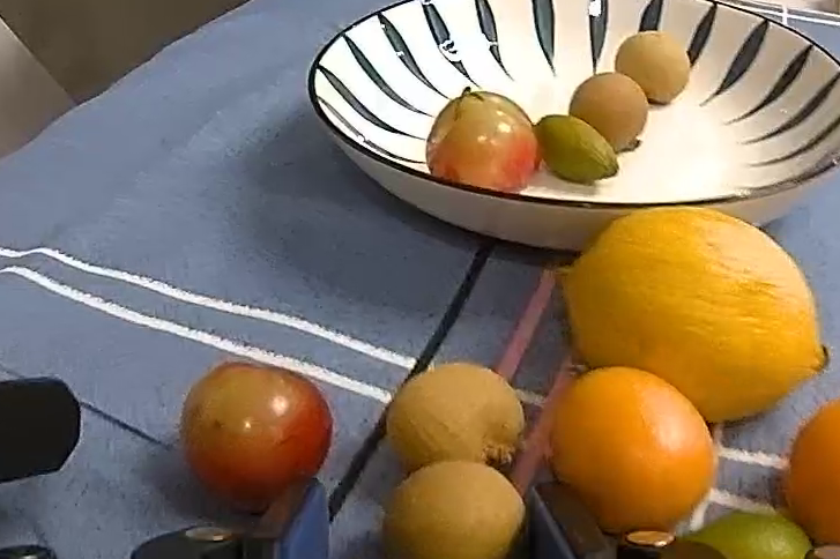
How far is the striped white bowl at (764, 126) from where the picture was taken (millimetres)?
approximately 287 mm
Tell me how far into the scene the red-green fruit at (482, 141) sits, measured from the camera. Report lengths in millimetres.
approximately 239 mm
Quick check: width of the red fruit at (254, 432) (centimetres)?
approximately 3.2 cm
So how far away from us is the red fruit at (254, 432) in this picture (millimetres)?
approximately 166 mm
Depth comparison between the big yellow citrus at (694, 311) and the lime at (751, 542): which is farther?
the big yellow citrus
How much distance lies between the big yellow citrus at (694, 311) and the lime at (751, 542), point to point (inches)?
approximately 1.9 in
